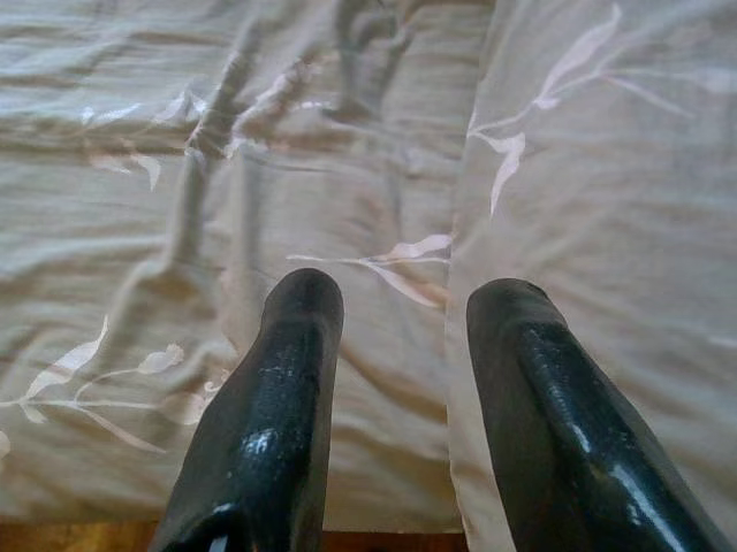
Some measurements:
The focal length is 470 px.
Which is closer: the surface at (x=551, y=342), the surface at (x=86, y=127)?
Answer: The surface at (x=551, y=342)
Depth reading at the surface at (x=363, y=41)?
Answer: About 43.1 cm
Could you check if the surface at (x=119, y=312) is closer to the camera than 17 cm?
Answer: No
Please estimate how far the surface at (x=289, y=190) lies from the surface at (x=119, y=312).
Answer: About 15.6 cm
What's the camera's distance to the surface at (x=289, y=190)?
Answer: About 37.5 cm
